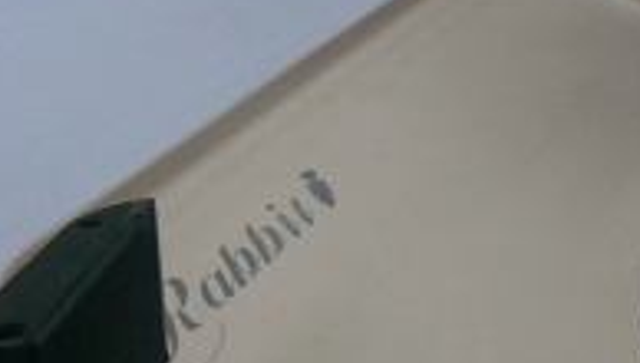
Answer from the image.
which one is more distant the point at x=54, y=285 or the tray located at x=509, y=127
Probably the tray located at x=509, y=127.
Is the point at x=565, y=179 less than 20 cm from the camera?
no
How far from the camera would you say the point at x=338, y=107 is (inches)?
The camera is 12.1 in from the point at x=338, y=107.
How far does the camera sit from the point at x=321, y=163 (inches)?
Depth: 11.1 in.
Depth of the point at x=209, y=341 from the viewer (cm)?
The point at x=209, y=341 sits about 22.0 cm away.
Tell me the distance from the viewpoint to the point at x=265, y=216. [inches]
Somewhere near 10.2 in.
